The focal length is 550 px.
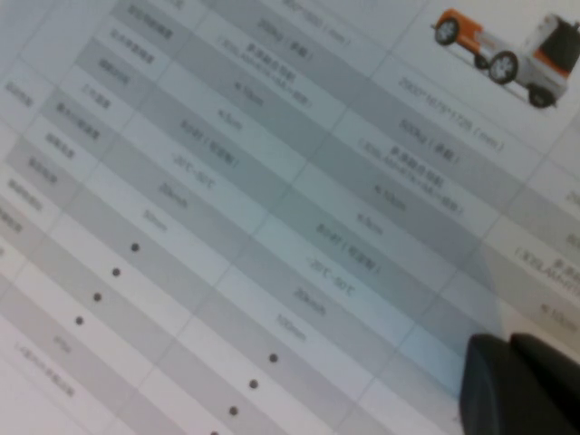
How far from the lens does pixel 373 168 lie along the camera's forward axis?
0.13 metres

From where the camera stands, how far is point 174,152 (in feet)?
0.45

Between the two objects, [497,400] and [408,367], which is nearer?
[497,400]

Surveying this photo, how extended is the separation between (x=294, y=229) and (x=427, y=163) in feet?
0.11

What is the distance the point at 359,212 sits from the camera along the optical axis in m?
0.13

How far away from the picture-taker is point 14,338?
0.465 feet

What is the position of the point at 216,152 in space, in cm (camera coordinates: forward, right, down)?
(13.6, -1.8, -1.9)

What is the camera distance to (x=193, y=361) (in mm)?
133

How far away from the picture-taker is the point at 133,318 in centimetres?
13.6

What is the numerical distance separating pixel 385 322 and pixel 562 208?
47 mm

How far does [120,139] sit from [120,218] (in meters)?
0.02

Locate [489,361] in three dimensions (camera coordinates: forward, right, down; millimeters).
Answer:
(102, 37, 24)

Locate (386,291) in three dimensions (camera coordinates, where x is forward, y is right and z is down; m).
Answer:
(0.128, 0.023, 0.014)

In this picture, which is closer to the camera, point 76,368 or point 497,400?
point 497,400

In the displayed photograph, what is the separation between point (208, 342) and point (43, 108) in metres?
0.07

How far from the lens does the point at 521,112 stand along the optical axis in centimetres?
12.7

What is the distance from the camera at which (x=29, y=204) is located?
0.469 feet

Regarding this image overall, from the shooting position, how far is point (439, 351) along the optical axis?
0.12 m

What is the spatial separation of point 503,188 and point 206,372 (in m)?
0.08
